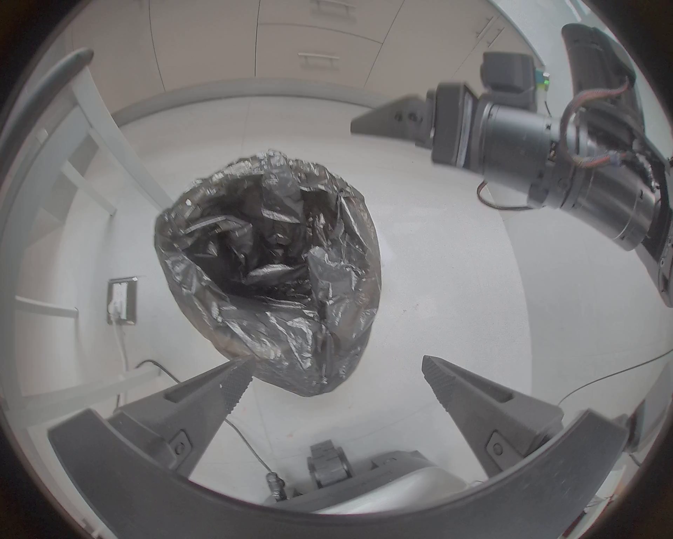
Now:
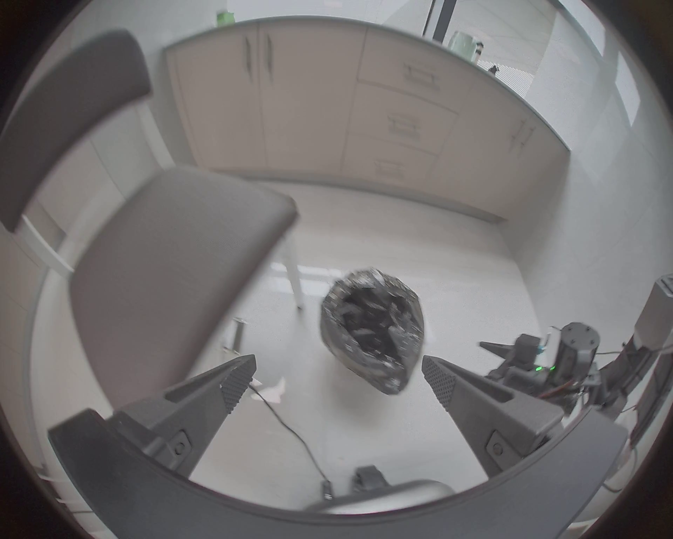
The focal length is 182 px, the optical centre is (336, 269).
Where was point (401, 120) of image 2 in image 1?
[328, 2]
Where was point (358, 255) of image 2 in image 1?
hidden
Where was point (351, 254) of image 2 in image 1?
hidden
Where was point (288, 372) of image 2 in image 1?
[196, 334]
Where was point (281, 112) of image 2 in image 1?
out of view
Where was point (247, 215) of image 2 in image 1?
out of view
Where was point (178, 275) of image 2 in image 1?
out of view
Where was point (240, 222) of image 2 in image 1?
out of view
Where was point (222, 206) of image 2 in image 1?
out of view
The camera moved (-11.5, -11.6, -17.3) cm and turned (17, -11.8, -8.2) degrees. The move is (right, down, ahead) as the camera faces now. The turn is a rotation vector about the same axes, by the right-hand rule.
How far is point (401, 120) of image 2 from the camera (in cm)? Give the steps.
Same point in image 1: (328, 2)
Lens distortion: too large to triangulate
Depth by eye ≈ 59.5 cm
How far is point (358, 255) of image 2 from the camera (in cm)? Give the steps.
Same point in image 1: hidden, so can't triangulate
Depth by eye ≈ 75.2 cm
